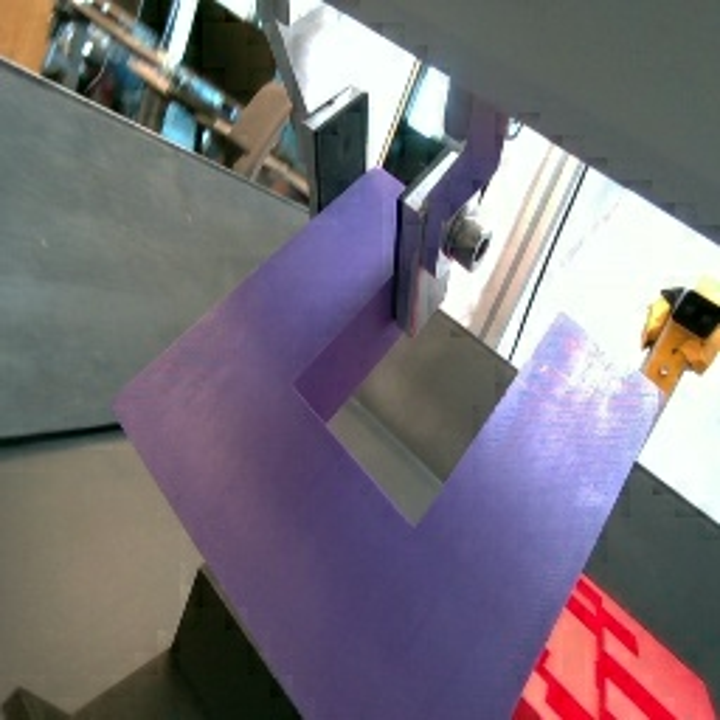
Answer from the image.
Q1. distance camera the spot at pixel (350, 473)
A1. 0.097 metres

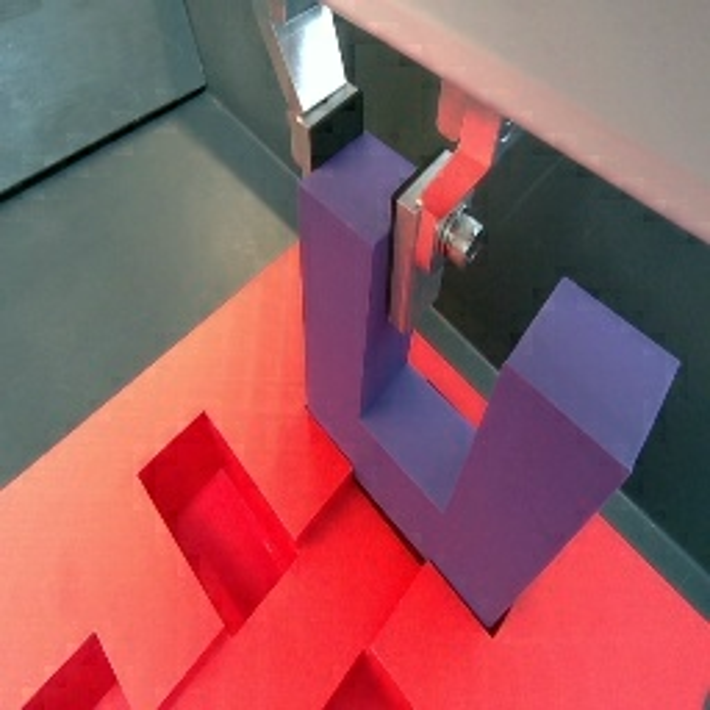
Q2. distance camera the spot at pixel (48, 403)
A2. 0.249 metres

